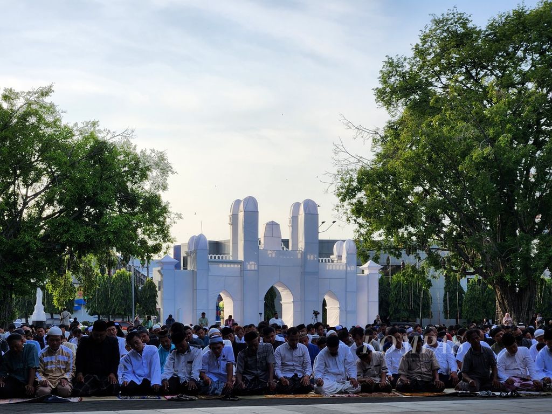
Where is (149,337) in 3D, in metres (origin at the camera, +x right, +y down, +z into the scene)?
(-2.50, 2.56, 15.55)

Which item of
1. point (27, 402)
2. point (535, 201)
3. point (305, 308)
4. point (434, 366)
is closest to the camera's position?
point (27, 402)

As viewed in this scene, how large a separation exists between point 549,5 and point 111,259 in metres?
20.1

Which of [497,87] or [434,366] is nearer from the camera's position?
[434,366]

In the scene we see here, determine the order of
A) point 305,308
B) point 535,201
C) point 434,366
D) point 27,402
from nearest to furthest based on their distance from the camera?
1. point 27,402
2. point 434,366
3. point 535,201
4. point 305,308

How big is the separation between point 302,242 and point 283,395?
88.8 feet

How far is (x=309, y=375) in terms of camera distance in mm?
13383

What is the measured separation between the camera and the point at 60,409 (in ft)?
34.4

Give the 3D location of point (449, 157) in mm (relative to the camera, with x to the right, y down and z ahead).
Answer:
(6477, -1843, 29516)

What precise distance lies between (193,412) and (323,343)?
5351 millimetres

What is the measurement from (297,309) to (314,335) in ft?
68.6

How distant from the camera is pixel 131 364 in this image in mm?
12953

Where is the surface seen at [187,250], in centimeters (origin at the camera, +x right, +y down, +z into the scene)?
(-433, 216, 3881)

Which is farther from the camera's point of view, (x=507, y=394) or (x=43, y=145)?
(x=43, y=145)

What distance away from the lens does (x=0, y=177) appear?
28797 mm

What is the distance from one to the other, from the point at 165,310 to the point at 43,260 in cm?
925

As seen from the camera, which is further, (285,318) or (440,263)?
(285,318)

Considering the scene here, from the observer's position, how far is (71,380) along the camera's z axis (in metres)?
12.6

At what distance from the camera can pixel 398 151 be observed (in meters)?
31.6

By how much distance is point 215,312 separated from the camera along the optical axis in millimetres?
37656

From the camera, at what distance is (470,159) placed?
92.4 ft

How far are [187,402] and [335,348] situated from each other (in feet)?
9.31

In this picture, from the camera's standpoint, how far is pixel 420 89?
33531mm
